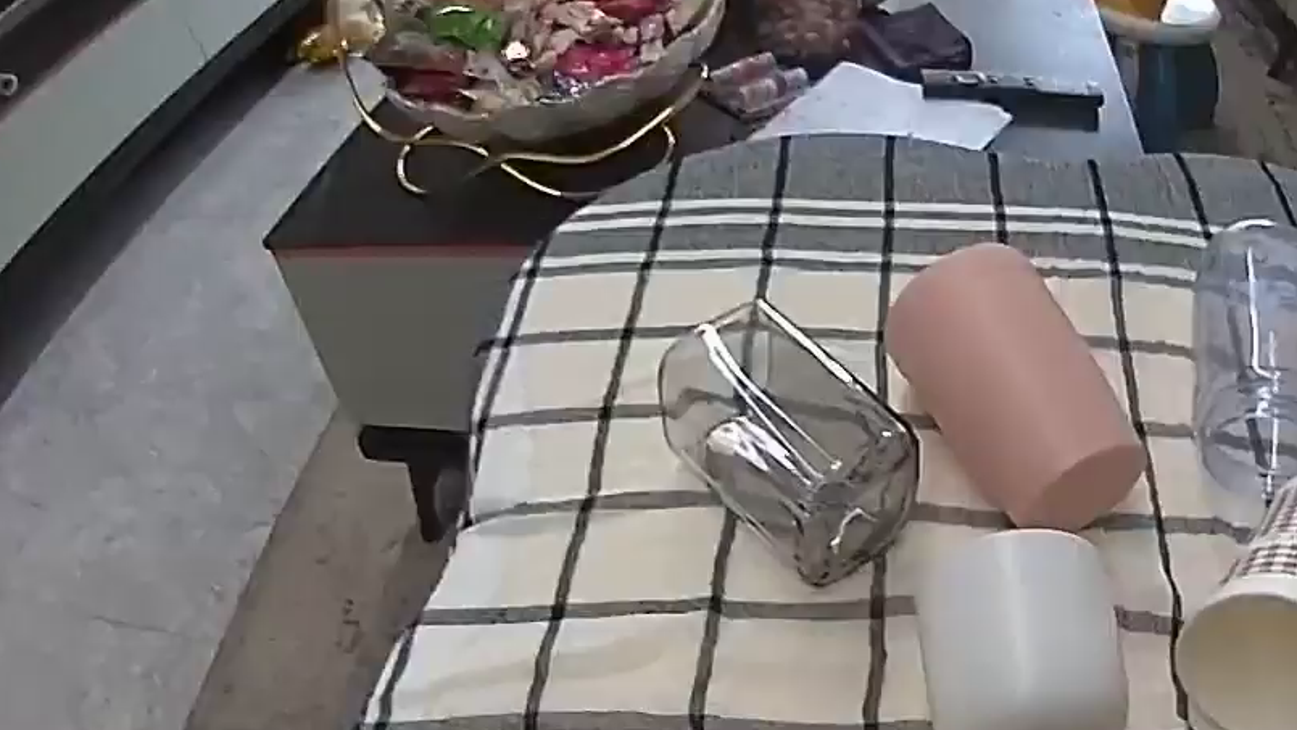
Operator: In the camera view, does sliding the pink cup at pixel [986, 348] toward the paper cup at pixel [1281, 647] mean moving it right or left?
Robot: right
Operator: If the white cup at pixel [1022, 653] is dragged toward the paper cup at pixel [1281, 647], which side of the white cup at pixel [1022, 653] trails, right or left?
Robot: left
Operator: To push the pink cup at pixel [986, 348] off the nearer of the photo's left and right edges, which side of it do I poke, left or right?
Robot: left
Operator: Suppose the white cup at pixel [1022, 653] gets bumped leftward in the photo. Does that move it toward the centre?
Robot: yes
